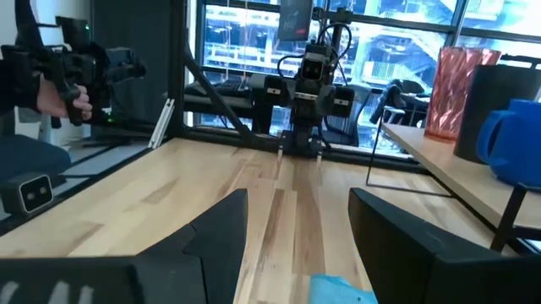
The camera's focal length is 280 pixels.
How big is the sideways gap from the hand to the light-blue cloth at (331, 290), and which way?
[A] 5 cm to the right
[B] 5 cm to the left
A
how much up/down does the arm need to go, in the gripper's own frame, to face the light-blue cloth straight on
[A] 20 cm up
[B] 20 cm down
B
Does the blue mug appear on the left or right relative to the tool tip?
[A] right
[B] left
A
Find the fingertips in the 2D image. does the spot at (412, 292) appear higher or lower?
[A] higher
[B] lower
B
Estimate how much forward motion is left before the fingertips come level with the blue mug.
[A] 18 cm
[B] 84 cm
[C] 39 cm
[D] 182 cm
A
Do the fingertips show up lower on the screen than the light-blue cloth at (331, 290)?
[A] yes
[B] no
B
